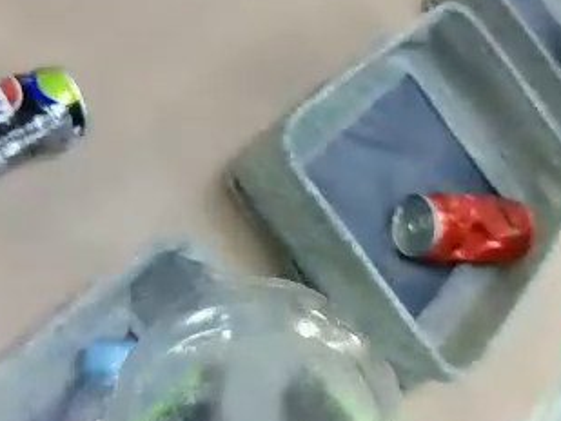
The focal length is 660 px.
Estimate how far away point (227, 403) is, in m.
0.120
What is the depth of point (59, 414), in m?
0.397
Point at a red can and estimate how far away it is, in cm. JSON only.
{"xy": [442, 229], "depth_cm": 54.8}
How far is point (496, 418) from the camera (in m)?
0.605
